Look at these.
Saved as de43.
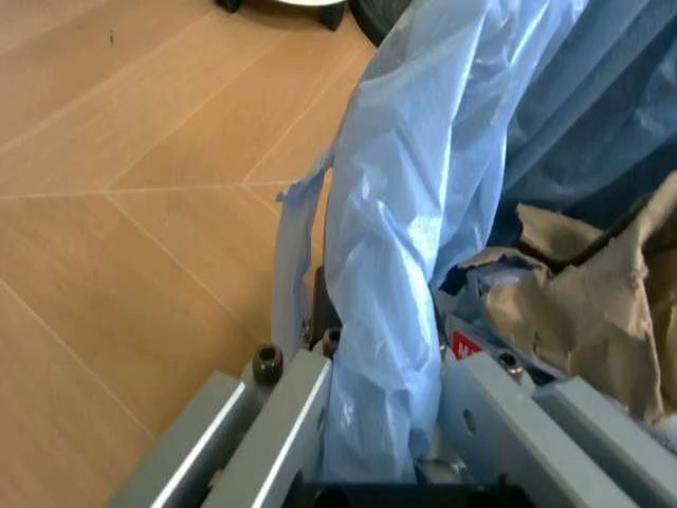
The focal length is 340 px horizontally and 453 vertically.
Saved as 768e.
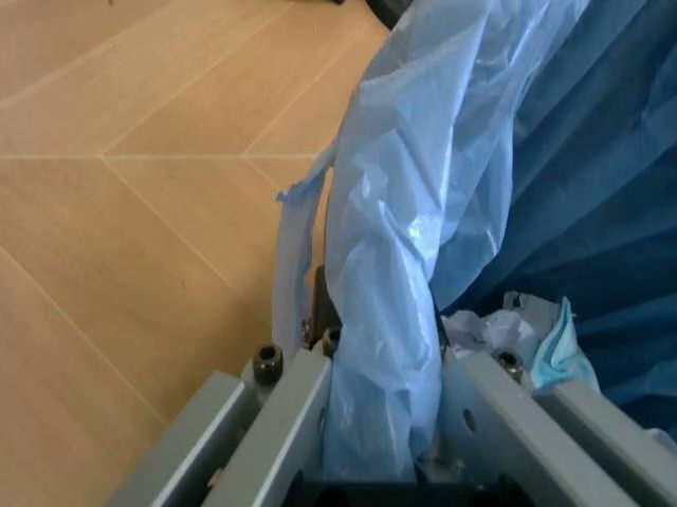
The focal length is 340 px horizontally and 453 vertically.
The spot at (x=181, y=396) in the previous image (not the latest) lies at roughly 40.6 centimeters from the camera.
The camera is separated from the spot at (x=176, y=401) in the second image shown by 38.9 centimeters.
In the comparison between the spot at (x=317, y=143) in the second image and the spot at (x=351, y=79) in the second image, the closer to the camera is the spot at (x=317, y=143) in the second image.
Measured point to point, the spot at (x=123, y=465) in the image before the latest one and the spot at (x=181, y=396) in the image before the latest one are 7.4 centimeters apart.
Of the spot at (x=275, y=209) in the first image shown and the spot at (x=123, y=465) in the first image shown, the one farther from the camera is the spot at (x=275, y=209) in the first image shown.
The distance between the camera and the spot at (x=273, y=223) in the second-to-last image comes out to 53.3 centimeters.
